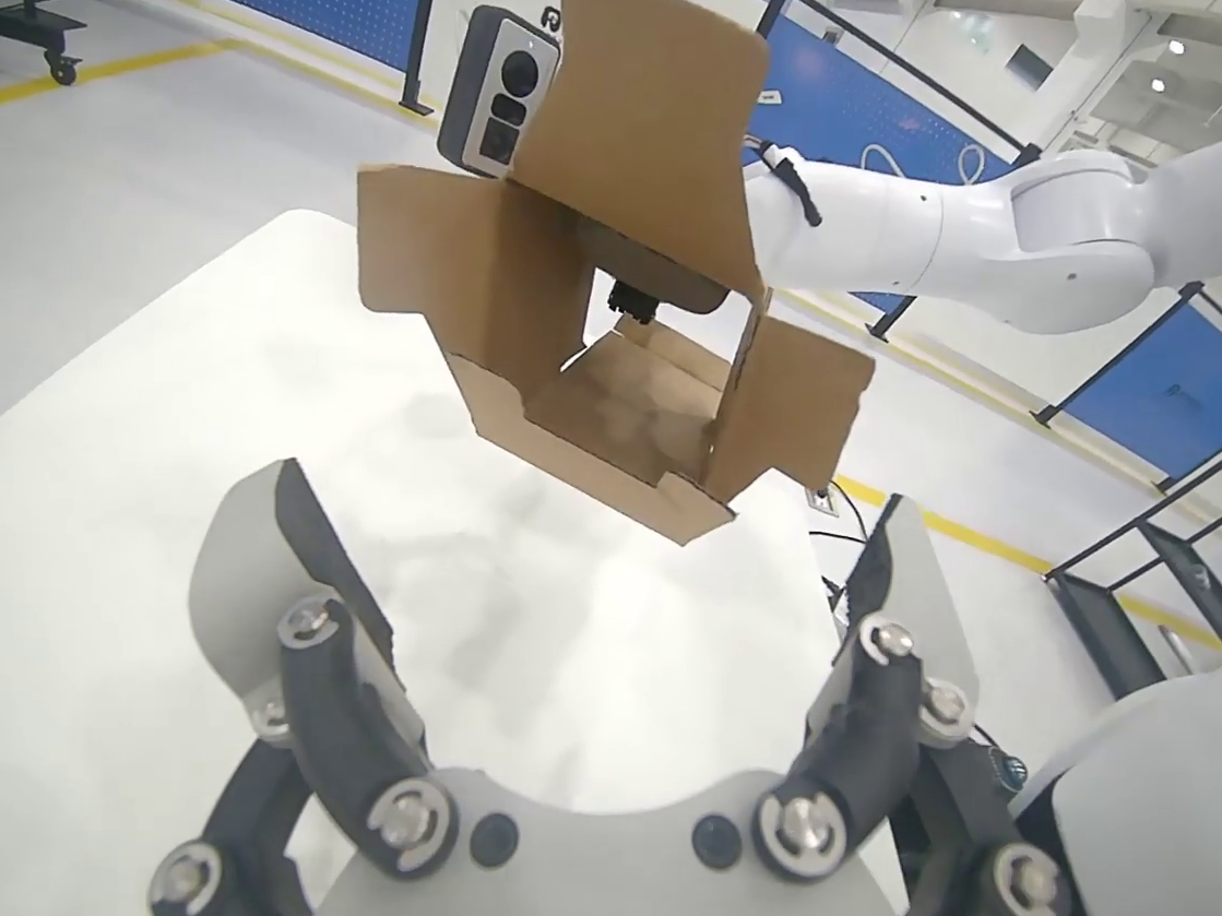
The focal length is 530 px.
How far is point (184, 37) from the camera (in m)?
2.13
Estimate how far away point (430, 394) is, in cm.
42.8
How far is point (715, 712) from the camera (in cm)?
35.2
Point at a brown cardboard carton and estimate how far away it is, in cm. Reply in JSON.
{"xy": [626, 181], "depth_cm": 11.0}
